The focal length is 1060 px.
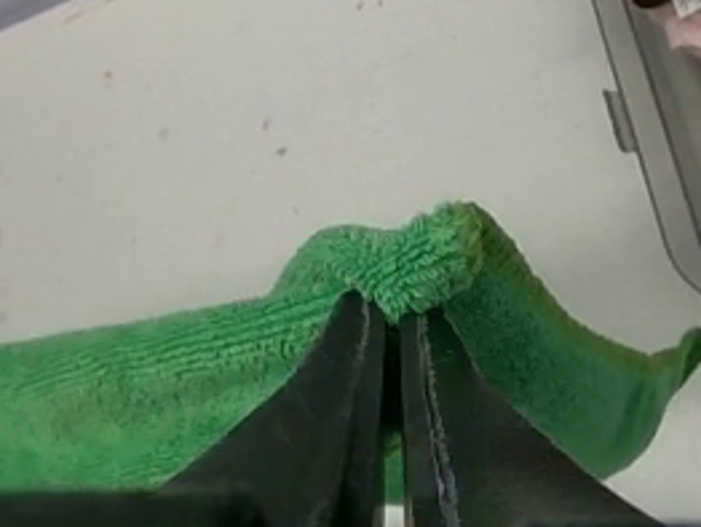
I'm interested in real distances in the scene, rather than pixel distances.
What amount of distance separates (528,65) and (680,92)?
10.3 centimetres

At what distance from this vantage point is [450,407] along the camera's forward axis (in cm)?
10.0

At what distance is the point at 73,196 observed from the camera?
2.606 ft

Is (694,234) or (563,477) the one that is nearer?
(563,477)

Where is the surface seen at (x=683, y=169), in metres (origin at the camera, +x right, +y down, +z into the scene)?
(0.159, -0.045, 0.494)

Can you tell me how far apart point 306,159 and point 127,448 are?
51.3 centimetres

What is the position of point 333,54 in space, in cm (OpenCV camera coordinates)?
(-1.2, -14.3, 71.5)

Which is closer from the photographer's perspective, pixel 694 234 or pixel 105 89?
pixel 694 234

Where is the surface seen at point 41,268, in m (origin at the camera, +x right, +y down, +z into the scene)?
(-0.226, 0.003, 0.786)

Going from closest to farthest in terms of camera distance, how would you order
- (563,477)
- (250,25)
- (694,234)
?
(563,477), (694,234), (250,25)

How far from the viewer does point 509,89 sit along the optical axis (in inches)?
25.12

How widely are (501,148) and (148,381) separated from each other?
1.533 feet

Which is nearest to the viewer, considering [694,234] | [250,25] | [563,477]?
[563,477]

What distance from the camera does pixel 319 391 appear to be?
0.344ft

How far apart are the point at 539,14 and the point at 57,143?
0.391 m

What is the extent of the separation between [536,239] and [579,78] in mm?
102

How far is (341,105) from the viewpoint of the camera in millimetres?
697

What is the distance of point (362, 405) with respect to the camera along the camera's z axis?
4.04 inches

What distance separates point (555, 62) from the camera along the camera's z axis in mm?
629

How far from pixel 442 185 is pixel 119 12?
343mm

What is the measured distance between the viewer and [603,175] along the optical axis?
592 mm

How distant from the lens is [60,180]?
0.806m
